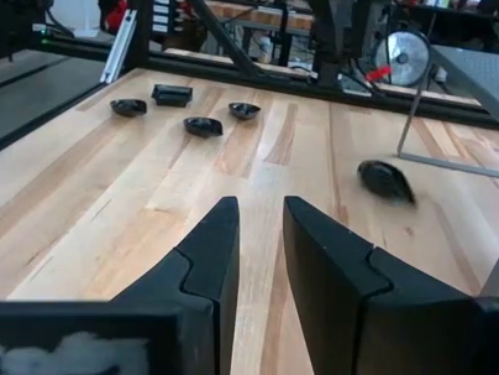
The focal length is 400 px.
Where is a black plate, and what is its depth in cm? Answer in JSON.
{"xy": [201, 126], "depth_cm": 54.2}
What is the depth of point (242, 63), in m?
0.771
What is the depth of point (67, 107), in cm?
57.9
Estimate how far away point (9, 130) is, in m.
0.490
